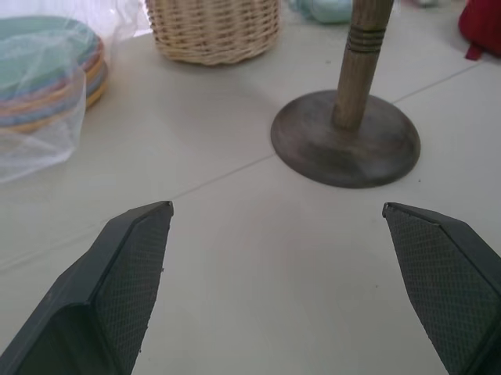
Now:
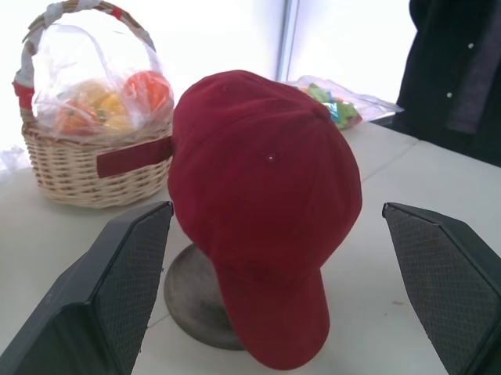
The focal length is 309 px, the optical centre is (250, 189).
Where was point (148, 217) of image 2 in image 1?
on the gripper
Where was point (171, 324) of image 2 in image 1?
[277, 160]
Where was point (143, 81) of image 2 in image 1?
out of view
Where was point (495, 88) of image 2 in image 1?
out of view
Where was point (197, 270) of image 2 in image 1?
[305, 116]
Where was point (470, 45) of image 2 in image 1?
out of view
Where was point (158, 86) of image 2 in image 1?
out of view
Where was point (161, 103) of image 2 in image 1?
out of view
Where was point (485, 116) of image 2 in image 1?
out of view
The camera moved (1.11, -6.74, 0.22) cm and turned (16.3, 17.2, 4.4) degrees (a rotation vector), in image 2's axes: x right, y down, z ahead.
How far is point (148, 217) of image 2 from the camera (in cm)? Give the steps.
Match in image 1: it moves with the camera, so can't triangulate
Depth ≈ 8.3 cm
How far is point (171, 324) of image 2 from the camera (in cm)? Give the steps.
Match in image 1: (277, 160)
Lens distortion: small
Without the rotation = (277, 160) rotated by (-16.3, -17.2, -4.4) degrees = (183, 251)
Parallax in y = 251 - 324 = -73 px
Pixels from centre = 251 - 189 = 62 px
Depth = (focal length * move down - pixels from centre * move ahead) / parallax = (309 * (-6.74) - 62 * 0.22) / (-73) = (-2082.66 - 13.64) / (-73) = -2096.3 / (-73) = 28.7 cm
